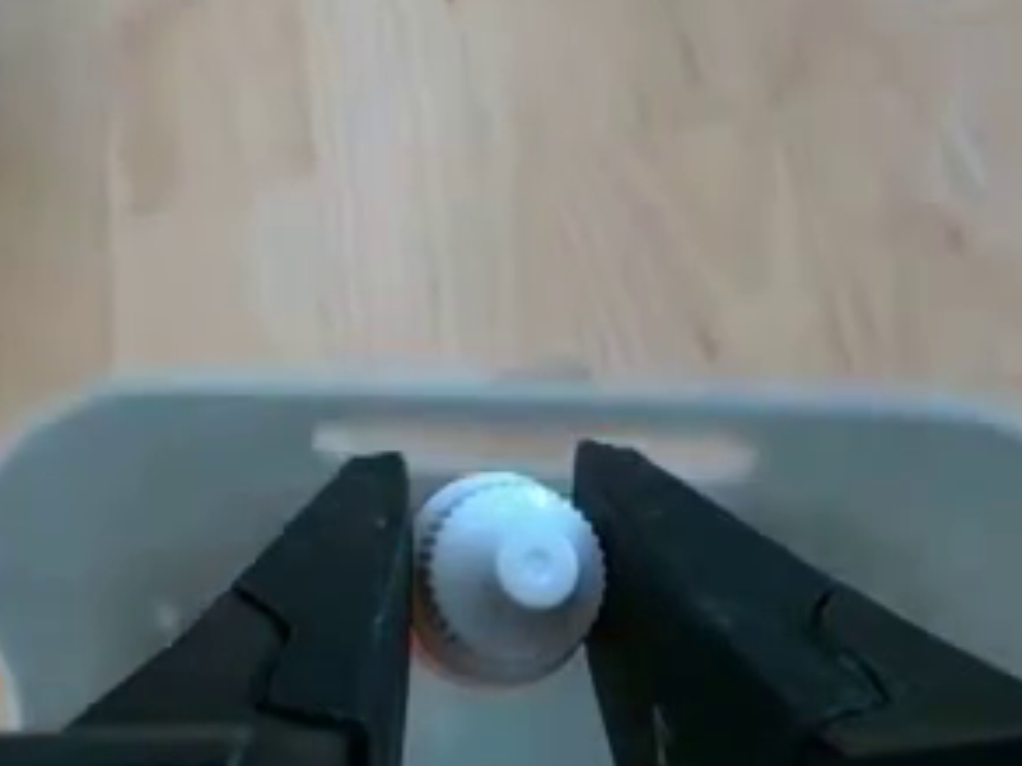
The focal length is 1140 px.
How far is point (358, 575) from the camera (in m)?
0.078
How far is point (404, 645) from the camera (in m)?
0.085
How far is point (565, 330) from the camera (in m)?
0.212
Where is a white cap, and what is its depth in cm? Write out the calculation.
Position in the image: (502, 533)
Endpoints: (509, 473), (509, 683)
Apparent size = 683 − 473 = 210 px
Actual size ≈ 1.7 cm
Depth = focal length × actual size / apparent size = 1140 × 1.7 / 210 = 9.2 cm
